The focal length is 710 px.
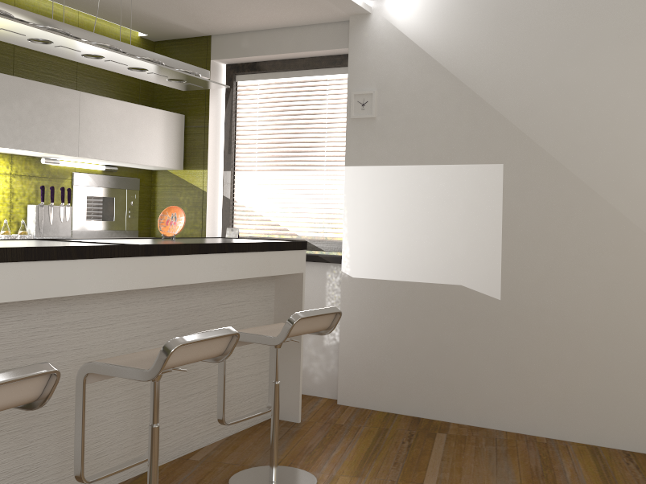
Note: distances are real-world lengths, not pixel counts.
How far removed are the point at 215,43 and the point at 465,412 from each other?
130 inches

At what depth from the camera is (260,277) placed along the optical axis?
438cm

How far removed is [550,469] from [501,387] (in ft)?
2.44

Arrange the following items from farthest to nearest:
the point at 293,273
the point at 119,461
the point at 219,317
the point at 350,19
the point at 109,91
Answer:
the point at 109,91 > the point at 350,19 > the point at 293,273 > the point at 219,317 > the point at 119,461

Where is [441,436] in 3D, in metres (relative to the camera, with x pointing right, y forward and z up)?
(0.71, 4.24, -1.16)

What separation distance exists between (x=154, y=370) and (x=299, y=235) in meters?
3.06

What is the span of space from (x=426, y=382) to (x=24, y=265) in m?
2.78

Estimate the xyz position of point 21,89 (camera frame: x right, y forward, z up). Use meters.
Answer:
(-1.80, 4.33, 0.91)

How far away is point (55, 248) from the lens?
2.74 metres

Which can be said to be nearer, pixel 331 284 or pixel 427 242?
pixel 427 242

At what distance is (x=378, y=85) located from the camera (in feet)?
15.6

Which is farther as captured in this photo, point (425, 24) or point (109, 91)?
point (109, 91)

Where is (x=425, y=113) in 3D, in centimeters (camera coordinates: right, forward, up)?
(66, 461, 83)

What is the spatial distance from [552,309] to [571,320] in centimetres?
13

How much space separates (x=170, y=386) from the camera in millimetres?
3682

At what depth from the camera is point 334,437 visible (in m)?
4.17

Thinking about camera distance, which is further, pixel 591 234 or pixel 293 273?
pixel 293 273

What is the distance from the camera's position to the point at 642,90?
398cm

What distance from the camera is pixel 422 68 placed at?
461cm

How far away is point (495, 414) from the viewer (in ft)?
14.5

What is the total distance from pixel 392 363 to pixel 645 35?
2.52m

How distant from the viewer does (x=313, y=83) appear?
14670 millimetres

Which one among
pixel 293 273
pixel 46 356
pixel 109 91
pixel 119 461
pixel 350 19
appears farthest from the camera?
pixel 109 91
